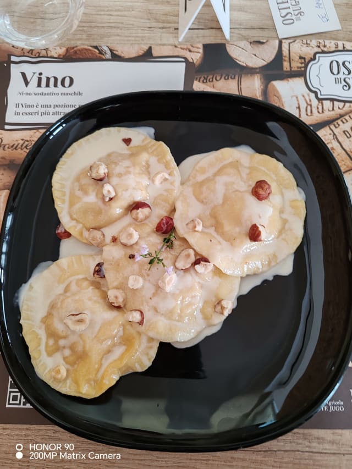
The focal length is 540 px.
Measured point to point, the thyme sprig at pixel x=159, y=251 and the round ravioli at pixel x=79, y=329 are 7.9cm apart.
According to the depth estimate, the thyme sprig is 39.1cm from the camera.
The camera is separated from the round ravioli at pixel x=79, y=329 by 37.6cm.
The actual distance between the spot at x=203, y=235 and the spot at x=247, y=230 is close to 3.2cm.
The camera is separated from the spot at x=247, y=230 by 39.4cm.
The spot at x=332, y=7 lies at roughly 48.4cm from the camera.
